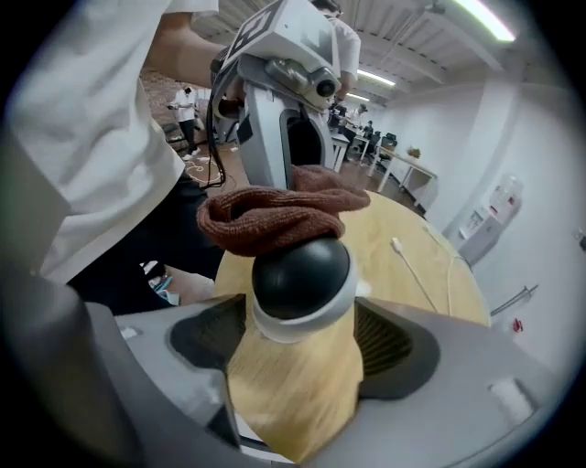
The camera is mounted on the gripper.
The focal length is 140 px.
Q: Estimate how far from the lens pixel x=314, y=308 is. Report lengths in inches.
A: 2.6 in
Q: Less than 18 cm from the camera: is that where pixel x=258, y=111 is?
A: yes
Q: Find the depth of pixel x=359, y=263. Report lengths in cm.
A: 19.1 cm
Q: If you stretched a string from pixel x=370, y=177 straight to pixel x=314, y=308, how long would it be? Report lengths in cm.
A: 329.2 cm
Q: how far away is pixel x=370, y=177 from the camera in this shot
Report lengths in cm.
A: 270.2 cm
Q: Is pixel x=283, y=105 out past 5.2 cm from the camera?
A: yes
